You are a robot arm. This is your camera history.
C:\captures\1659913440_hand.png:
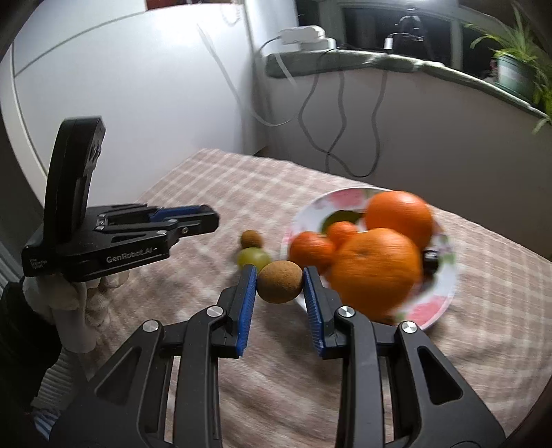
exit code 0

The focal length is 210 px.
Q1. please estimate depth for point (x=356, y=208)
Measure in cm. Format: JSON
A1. {"result_cm": 23.8}

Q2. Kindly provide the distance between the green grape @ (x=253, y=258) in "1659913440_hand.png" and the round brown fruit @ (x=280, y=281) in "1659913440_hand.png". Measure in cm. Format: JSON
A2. {"result_cm": 9.4}

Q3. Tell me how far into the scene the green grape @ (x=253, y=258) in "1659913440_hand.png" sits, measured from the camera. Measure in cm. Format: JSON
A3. {"result_cm": 20.3}

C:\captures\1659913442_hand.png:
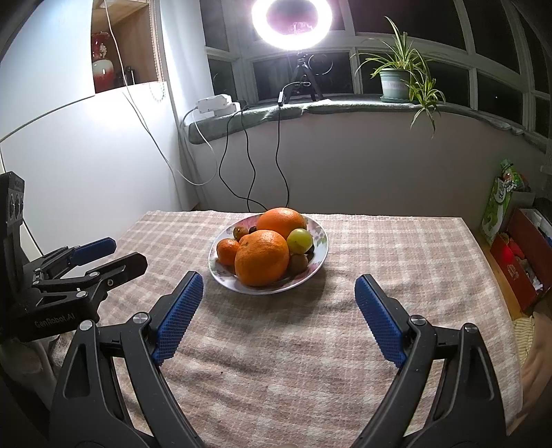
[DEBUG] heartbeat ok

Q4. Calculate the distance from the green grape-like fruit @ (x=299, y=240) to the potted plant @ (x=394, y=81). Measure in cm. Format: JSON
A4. {"result_cm": 59.1}

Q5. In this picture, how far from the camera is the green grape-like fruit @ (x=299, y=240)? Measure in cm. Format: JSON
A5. {"result_cm": 26.4}

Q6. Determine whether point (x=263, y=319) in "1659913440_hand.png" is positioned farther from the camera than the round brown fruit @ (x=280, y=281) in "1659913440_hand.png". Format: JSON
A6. {"result": true}

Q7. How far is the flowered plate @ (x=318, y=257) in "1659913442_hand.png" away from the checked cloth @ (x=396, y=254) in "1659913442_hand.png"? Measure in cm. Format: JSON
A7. {"result_cm": 12.8}

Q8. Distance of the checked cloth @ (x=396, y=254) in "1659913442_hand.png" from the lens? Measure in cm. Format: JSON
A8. {"result_cm": 28.7}

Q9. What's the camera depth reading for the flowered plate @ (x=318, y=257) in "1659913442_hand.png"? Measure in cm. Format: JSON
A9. {"result_cm": 27.9}

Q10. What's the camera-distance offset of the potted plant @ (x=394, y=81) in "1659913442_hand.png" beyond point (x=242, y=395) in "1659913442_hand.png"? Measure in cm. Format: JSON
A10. {"result_cm": 31.9}

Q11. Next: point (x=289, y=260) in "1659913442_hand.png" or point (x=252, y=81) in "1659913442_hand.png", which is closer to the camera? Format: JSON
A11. {"result": "point (x=289, y=260) in \"1659913442_hand.png\""}

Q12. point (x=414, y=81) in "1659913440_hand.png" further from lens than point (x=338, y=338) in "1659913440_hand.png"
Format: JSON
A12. {"result": true}

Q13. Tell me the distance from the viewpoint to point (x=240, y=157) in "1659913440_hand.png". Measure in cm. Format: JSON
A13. {"result_cm": 41.4}

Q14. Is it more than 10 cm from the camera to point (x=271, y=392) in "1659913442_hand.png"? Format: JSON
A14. {"result": true}

